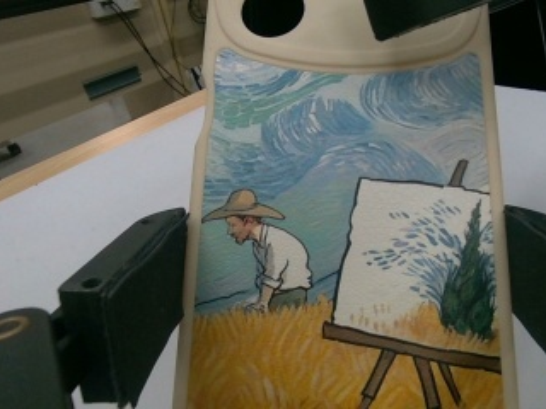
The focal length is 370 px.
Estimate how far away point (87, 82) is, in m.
1.308
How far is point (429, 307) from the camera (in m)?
0.079
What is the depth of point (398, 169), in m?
0.085
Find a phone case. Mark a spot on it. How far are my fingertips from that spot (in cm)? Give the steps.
Where the fingertips would meet: at (335, 228), depth ≈ 11.4 cm
Phone case: at (347, 293), depth ≈ 8.0 cm
Forward = object depth − fingertip depth = 8.0 − 11.4 = -3.4 cm
Right of the fingertips ≈ 0.0 cm
Down from the fingertips ≈ 1.2 cm
Distance = √(forward² + right² + down²) = √((-3.4)² + 0.0² + 1.2²) = 3.6 cm
